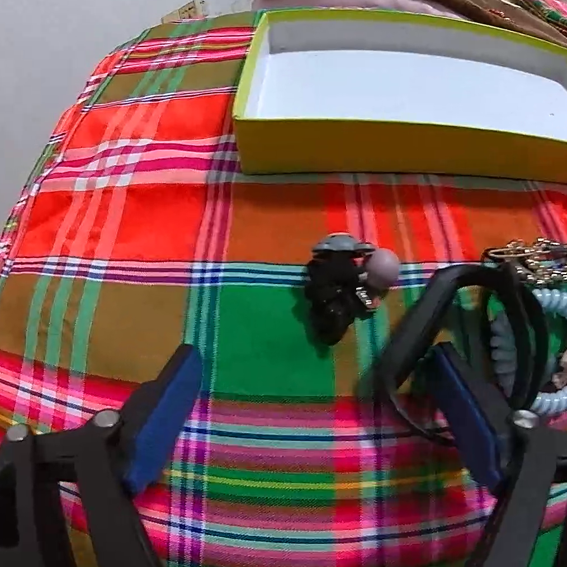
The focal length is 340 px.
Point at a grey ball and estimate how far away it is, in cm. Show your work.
Location: (381, 266)
Endpoints: (382, 248), (382, 291)
Apparent size = 291 − 248 = 43 px
Real size ≈ 1.6 cm
Distance from the camera = focal length × real size / apparent size = 340 × 1.6 / 43 = 12.7 cm
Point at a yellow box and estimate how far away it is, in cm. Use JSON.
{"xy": [338, 89], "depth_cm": 20.0}
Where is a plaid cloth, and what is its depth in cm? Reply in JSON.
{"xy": [139, 241], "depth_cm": 14.3}
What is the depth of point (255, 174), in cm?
16.2
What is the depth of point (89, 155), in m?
0.174
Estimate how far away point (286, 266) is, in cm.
13.7
